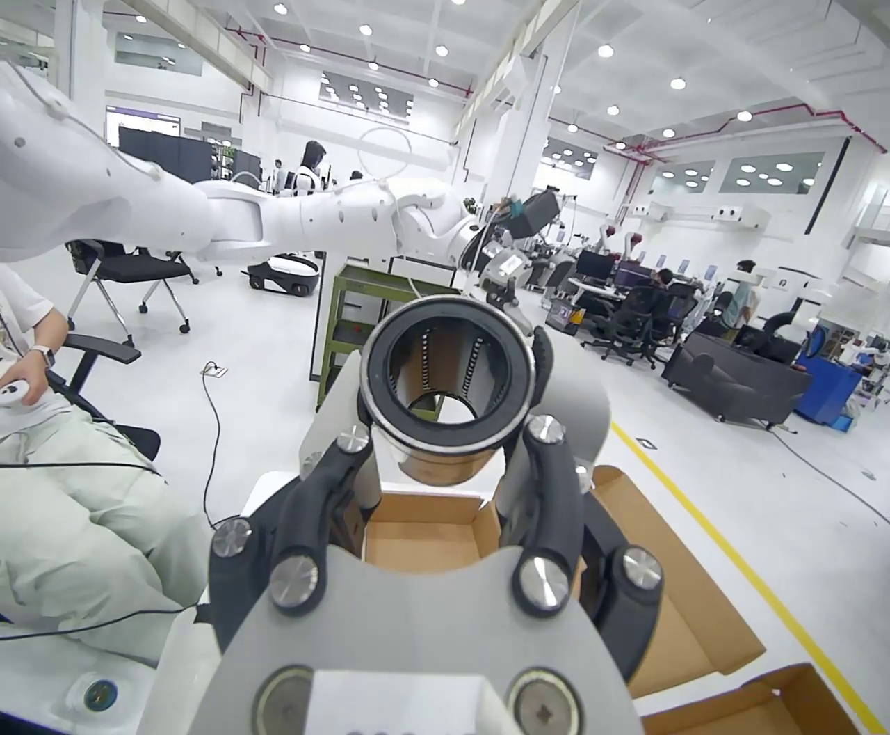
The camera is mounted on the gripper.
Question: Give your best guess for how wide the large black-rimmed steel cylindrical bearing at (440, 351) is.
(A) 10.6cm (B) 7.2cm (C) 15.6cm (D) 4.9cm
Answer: D

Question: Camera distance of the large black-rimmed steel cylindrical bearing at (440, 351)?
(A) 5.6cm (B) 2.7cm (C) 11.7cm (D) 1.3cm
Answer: C

